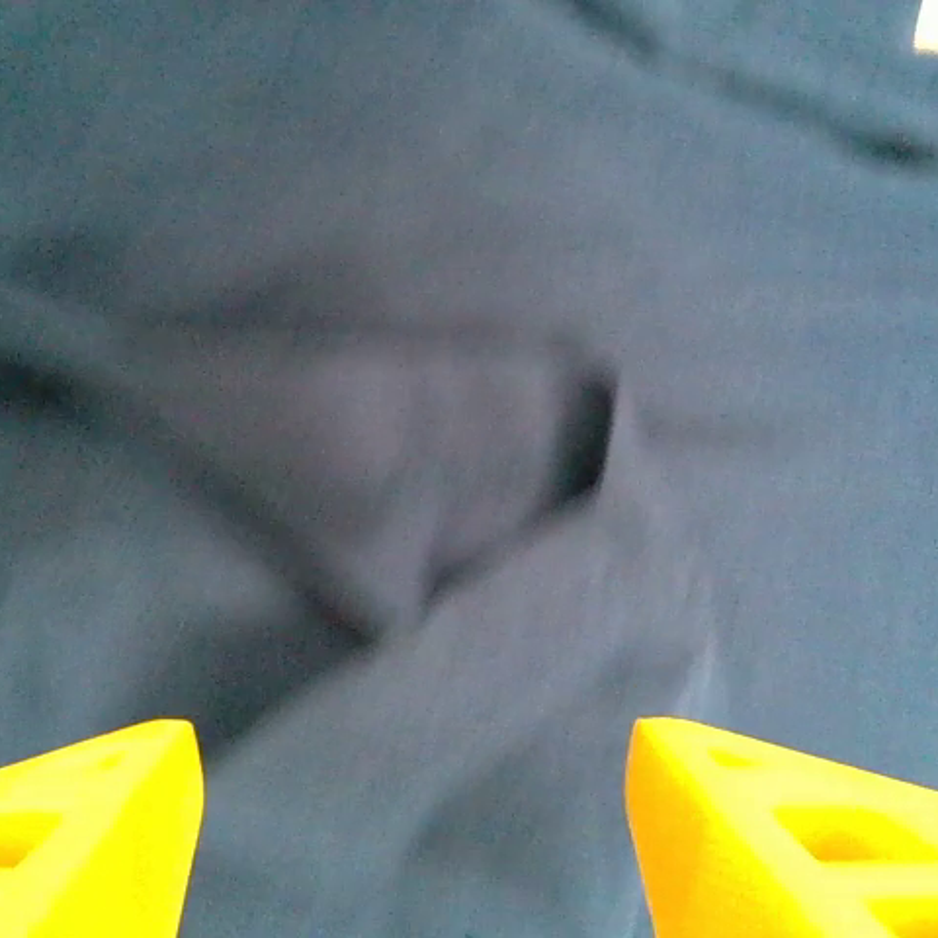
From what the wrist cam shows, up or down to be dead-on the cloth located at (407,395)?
To point right at the cloth located at (407,395), the image-frame shift for the gripper is up.
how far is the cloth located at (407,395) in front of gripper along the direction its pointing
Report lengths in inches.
In the pointing direction, the distance still to close between the jaws and the cloth located at (407,395) is 2.9 inches.
